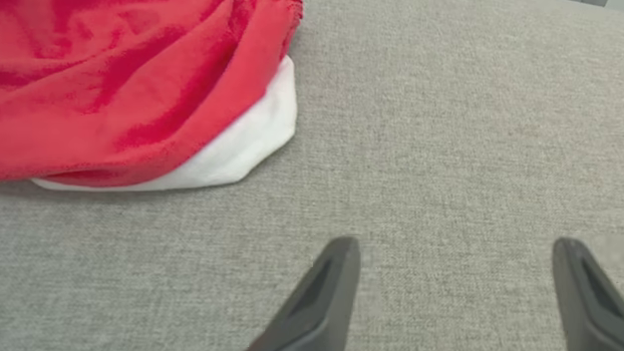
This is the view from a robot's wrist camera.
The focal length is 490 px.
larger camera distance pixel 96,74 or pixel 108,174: Pixel 96,74.
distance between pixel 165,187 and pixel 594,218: 15.5 centimeters.
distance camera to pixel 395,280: 15.3 centimeters.
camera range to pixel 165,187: 17.5 centimeters.
